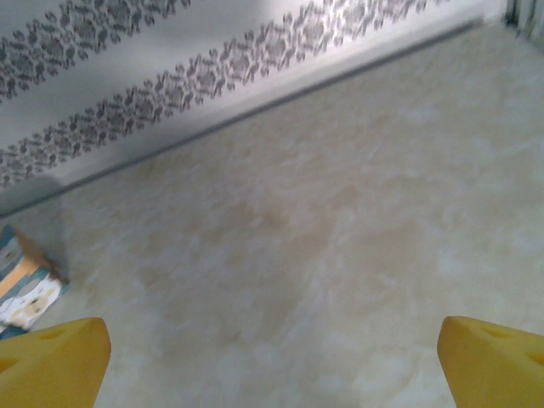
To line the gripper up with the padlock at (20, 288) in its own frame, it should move 31 centimeters to the left and 19 centimeters down.
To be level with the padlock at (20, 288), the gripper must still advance 25 centimeters.
